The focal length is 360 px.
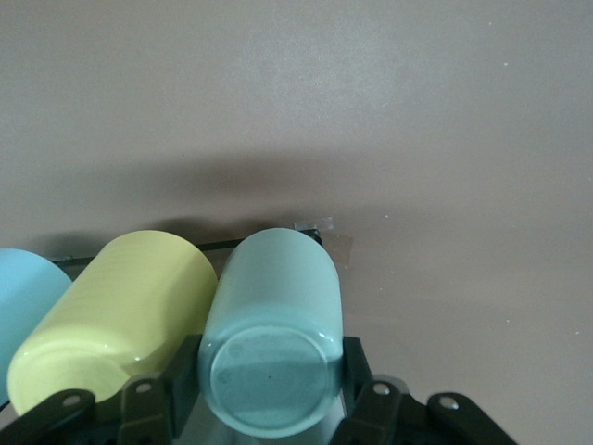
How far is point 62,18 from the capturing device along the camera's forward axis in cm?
23.7

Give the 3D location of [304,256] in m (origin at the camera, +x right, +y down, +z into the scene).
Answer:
(0.003, 0.016, 0.182)

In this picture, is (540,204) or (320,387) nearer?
(320,387)

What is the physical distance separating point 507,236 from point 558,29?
0.15m

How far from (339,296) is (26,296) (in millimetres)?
155

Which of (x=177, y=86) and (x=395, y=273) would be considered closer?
(x=177, y=86)

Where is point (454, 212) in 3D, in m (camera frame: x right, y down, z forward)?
(0.124, -0.009, 0.286)

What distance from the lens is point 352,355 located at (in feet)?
0.45

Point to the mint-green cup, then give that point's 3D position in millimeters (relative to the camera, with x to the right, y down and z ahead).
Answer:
(271, 343), at (-10, 45, 135)

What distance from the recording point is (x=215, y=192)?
0.27 m

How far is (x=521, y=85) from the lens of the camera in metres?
0.26

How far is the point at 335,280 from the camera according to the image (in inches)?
7.50

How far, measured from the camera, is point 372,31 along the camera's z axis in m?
0.25

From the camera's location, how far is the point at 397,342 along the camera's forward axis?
316 millimetres

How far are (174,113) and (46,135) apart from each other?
0.311ft

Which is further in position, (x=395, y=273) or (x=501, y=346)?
(x=501, y=346)

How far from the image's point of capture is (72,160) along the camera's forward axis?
26.3 centimetres

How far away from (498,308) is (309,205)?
190 millimetres
